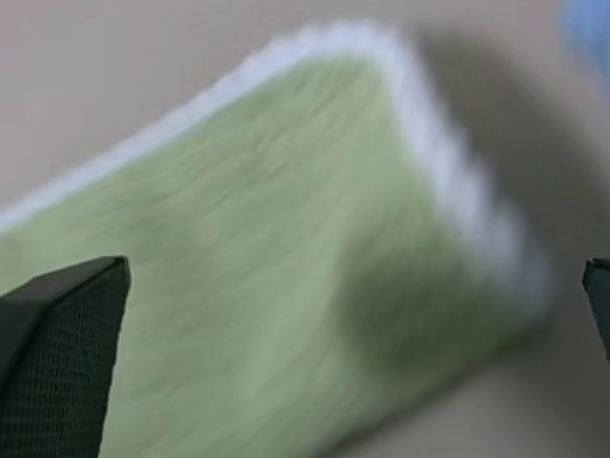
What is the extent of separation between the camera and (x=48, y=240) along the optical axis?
180 mm

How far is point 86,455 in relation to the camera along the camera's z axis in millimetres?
84

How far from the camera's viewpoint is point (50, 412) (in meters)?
0.07

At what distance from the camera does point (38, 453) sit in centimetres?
6.9

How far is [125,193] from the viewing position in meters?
0.17

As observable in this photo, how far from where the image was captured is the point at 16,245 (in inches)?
7.34

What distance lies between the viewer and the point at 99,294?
9.0 centimetres

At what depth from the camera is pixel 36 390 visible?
6.9 centimetres
